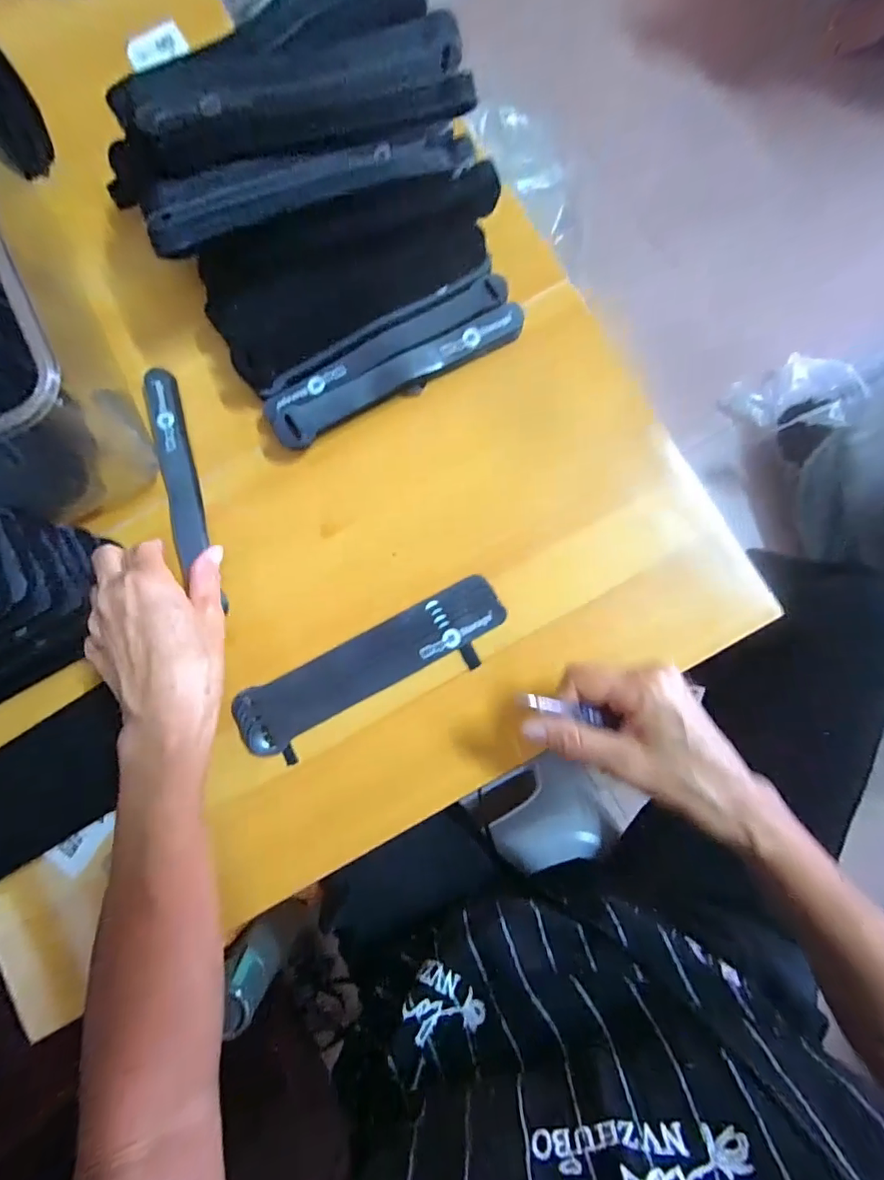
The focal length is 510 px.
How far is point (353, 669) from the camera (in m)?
0.365
